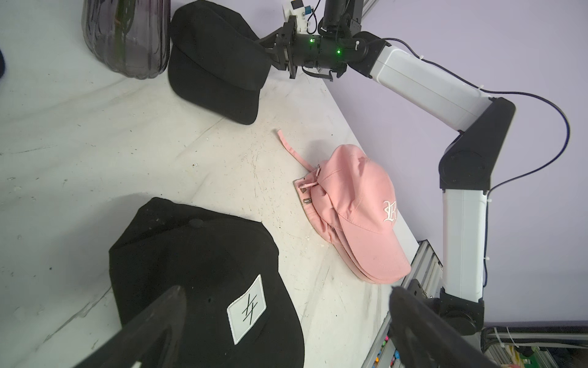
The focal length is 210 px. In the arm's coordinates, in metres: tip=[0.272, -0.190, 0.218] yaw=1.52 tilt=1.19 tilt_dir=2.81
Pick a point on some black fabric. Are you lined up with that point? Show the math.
Black fabric: at (197, 248)
Spot straight below the gripper: (204, 320)
Error right in the image ≈ -0.022 m
Error up in the image ≈ 0.056 m
Image right, in the arm's axes = (cos(yaw), sin(yaw)) = (cos(1.52), sin(1.52)) = (0.051, 0.999)
Image up, in the arm's axes = (-sin(yaw), cos(yaw)) = (-0.999, 0.051)
Move = error right × image right + error up × image up = -0.022 × (0.051, 0.999) + 0.056 × (-0.999, 0.051) = (-0.057, -0.019) m
New position = tip + move = (0.272, -0.190) + (-0.057, -0.019) = (0.215, -0.209) m
Distance to move = √((-0.057)² + (-0.019)²) = 0.060 m
Lined up (within 0.02 m)? 0.060 ≥ 0.02, so no
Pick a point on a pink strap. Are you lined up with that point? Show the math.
Pink strap: at (297, 156)
Spot straight below the gripper: (204, 320)
Error right in the image ≈ 0.155 m
Error up in the image ≈ 0.313 m
Image right, in the arm's axes = (cos(yaw), sin(yaw)) = (cos(1.52), sin(1.52)) = (0.051, 0.999)
Image up, in the arm's axes = (-sin(yaw), cos(yaw)) = (-0.999, 0.051)
Move = error right × image right + error up × image up = 0.155 × (0.051, 0.999) + 0.313 × (-0.999, 0.051) = (-0.305, 0.171) m
New position = tip + move = (0.272, -0.190) + (-0.305, 0.171) = (-0.033, -0.019) m
Distance to move = √((-0.305)² + 0.171²) = 0.350 m
Lined up (within 0.02 m)? 0.350 ≥ 0.02, so no
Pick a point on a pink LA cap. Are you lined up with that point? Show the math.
Pink LA cap: at (350, 193)
Spot straight below the gripper: (204, 320)
Error right in the image ≈ 0.230 m
Error up in the image ≈ 0.207 m
Image right, in the arm's axes = (cos(yaw), sin(yaw)) = (cos(1.52), sin(1.52)) = (0.051, 0.999)
Image up, in the arm's axes = (-sin(yaw), cos(yaw)) = (-0.999, 0.051)
Move = error right × image right + error up × image up = 0.230 × (0.051, 0.999) + 0.207 × (-0.999, 0.051) = (-0.195, 0.240) m
New position = tip + move = (0.272, -0.190) + (-0.195, 0.240) = (0.077, 0.050) m
Distance to move = √((-0.195)² + 0.240²) = 0.309 m
Lined up (within 0.02 m)? 0.309 ≥ 0.02, so no
